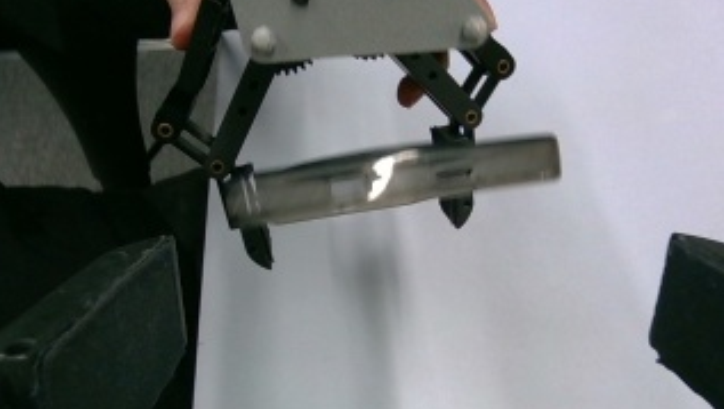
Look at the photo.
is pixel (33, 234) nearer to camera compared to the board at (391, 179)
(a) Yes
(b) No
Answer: (b)
